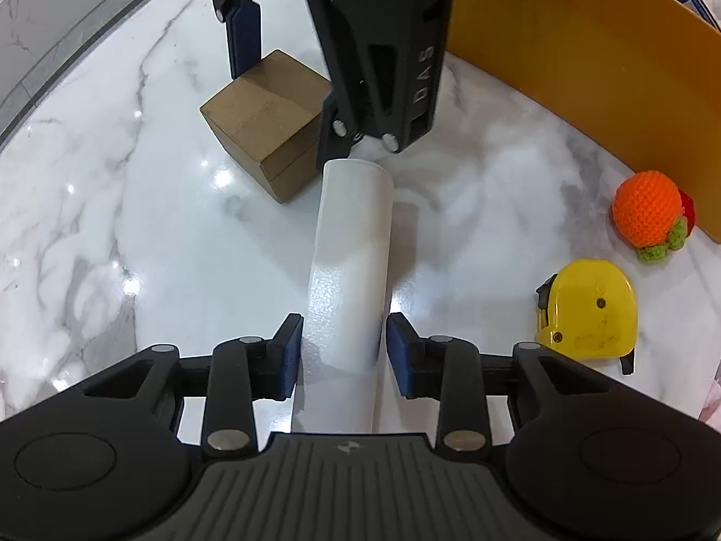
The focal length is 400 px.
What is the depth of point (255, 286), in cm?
19.1
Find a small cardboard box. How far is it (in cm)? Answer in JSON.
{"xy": [264, 118], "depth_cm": 18.1}
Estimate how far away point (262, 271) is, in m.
0.194
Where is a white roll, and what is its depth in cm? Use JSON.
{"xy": [335, 390], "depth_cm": 12.8}
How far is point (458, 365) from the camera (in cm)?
8.7
